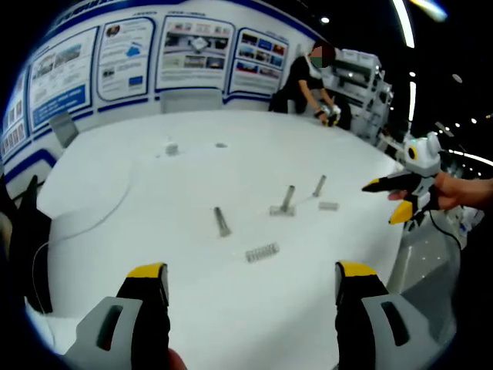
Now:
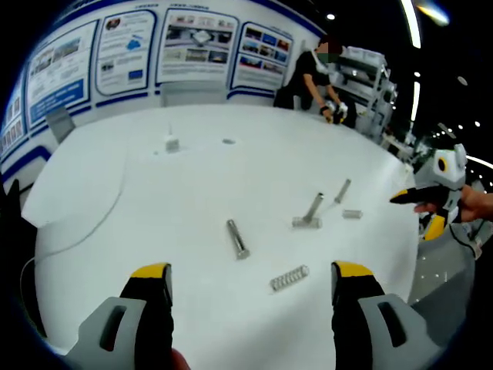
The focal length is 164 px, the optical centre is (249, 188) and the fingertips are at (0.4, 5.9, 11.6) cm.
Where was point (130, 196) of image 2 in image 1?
[134, 194]
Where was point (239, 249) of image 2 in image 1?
[223, 228]
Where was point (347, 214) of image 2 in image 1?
[322, 206]
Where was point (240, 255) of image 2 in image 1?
[223, 233]
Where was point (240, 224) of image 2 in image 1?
[226, 211]
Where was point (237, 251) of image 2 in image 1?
[221, 230]
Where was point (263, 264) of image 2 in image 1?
[241, 241]
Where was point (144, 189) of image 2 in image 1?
[148, 186]
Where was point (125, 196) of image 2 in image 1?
[130, 194]
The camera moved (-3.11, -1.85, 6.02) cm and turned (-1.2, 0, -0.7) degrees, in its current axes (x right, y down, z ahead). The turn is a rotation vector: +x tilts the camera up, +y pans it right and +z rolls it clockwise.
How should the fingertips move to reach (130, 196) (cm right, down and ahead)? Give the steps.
In image 1: (134, 194)
Lens distortion: too large to triangulate
Estimated depth: about 23.3 cm
Right of the camera: about -20.9 cm
Down from the camera: about 1.3 cm
Offset = (right, down, depth) - fingertips = (-20.9, 1.3, 23.3) - (0.4, 5.9, 11.6) = (-21.3, -4.6, 11.7) cm
Between the fingers? no
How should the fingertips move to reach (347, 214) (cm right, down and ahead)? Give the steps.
In image 1: (322, 206)
Lens distortion: too large to triangulate
Estimated depth: about 29.0 cm
Right of the camera: about 20.1 cm
Down from the camera: about 5.3 cm
Offset = (right, down, depth) - fingertips = (20.1, 5.3, 29.0) - (0.4, 5.9, 11.6) = (19.7, -0.6, 17.4) cm
Between the fingers? no
